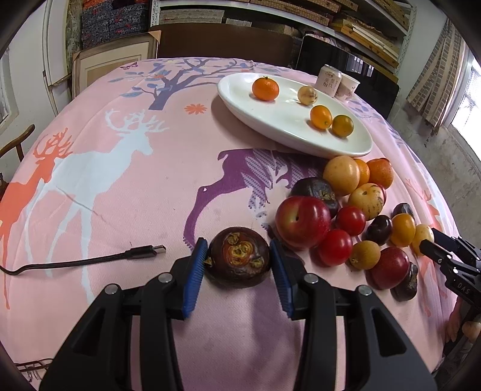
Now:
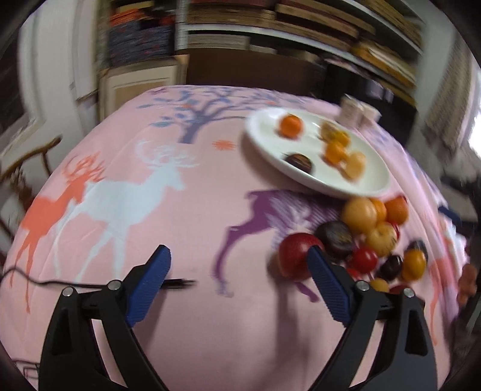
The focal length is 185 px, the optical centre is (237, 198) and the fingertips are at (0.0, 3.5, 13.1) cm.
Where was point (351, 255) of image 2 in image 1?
[335, 215]
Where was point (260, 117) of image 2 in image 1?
[234, 80]
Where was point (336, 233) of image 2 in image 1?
[318, 191]
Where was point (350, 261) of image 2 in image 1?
[334, 221]
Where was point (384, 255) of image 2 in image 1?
[370, 216]
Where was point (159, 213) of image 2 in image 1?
[126, 179]
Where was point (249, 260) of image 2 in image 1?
[223, 221]
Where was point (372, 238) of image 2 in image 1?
[356, 197]
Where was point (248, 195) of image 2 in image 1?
[220, 155]
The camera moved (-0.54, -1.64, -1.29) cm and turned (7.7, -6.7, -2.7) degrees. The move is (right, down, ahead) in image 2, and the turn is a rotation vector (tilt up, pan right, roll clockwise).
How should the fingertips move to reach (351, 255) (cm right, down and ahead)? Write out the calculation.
Match in image 1: (335, 215)
Lens distortion: too large to triangulate
Depth ≈ 15.0 cm
Right of the camera ≈ 11.2 cm
Down from the camera ≈ 5.6 cm
From the fingertips = (right, down, depth) - fingertips = (11.2, 5.6, 15.0) - (0.0, 3.5, 13.1) = (11.2, 2.1, 1.9) cm
Between the fingers? no
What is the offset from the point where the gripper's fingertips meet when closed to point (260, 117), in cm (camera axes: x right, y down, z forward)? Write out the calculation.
Match in image 1: (234, 80)
Lens distortion: too large to triangulate
Depth ≈ 30.2 cm
Right of the camera ≈ 4.1 cm
Down from the camera ≈ -14.2 cm
From the fingertips = (right, down, depth) - fingertips = (4.1, -14.2, 30.2) - (0.0, 3.5, 13.1) = (4.1, -17.7, 17.1) cm
Between the fingers? no
